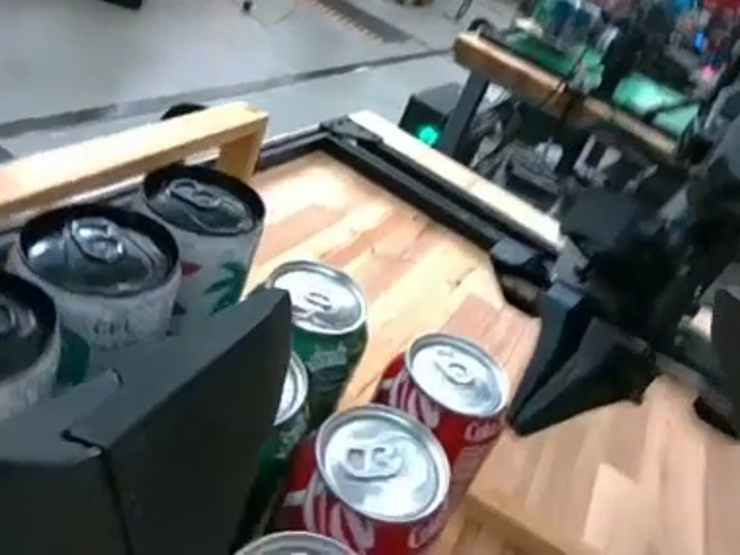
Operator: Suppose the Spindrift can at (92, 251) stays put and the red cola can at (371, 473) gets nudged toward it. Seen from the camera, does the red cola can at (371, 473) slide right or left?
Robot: left
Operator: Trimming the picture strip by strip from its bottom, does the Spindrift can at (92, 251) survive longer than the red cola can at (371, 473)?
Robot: yes
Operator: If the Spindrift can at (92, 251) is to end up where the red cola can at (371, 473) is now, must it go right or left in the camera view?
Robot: right
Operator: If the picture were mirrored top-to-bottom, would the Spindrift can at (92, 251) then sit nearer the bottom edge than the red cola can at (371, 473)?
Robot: yes
